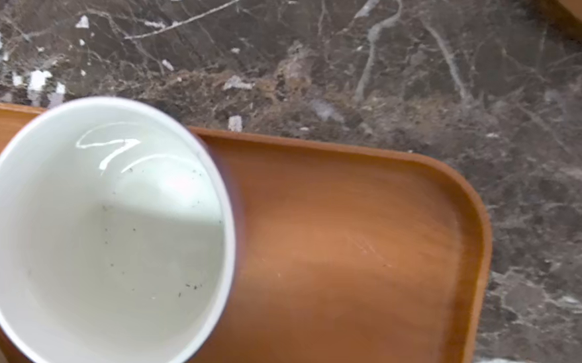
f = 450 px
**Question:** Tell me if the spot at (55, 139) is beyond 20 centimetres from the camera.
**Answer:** No

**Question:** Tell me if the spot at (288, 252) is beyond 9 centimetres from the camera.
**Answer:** Yes

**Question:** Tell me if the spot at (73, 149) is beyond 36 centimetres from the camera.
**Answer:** No

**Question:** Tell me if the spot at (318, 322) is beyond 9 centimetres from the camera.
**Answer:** Yes

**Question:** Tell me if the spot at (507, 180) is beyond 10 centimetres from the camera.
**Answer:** Yes

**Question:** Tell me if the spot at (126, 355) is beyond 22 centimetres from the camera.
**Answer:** No

